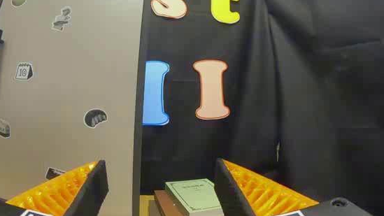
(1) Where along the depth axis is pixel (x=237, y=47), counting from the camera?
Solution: About 105.8 cm
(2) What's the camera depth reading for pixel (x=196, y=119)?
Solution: About 107.4 cm
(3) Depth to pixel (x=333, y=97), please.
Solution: About 74.1 cm
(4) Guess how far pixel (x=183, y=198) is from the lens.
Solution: About 67.3 cm
